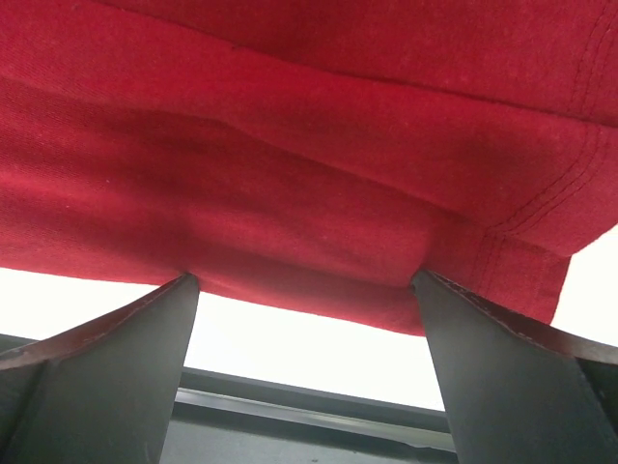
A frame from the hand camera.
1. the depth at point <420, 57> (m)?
Roughly 0.116 m from the viewpoint.
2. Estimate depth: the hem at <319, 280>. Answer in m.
Its depth is about 0.150 m.
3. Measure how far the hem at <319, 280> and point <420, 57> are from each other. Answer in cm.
It comes to 8.7 cm.
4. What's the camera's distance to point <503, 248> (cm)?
Estimated at 13.8 cm.
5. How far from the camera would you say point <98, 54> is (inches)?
4.5 in or so.
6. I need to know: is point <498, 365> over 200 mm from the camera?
No
